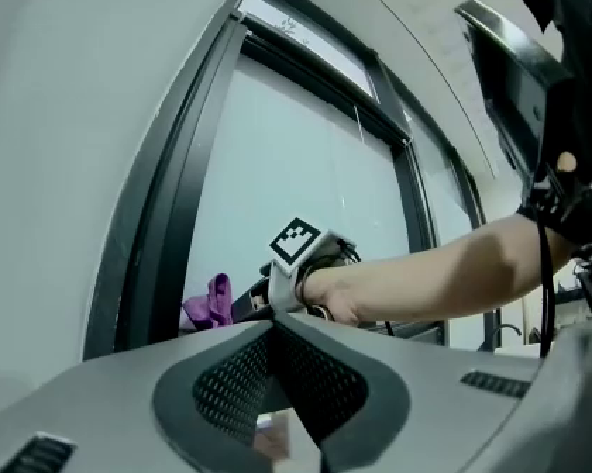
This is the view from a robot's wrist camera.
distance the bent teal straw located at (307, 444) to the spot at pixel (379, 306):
can't see any bent teal straw
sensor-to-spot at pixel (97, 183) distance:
8.2 inches
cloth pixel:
(209, 303)
